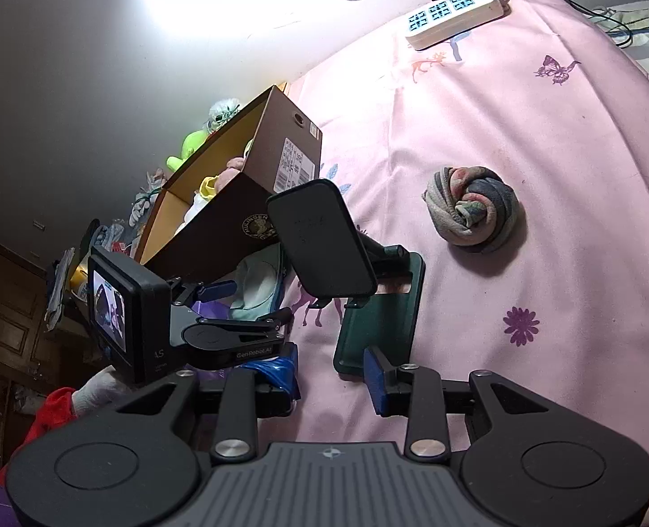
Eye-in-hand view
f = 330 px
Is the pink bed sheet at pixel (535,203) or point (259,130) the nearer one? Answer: The pink bed sheet at pixel (535,203)
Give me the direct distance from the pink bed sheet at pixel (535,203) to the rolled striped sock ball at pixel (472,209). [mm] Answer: About 59 millimetres
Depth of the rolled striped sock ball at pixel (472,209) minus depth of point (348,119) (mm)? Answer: About -250 millimetres
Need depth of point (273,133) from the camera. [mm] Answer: About 389 millimetres
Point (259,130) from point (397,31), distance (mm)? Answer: About 385 millimetres
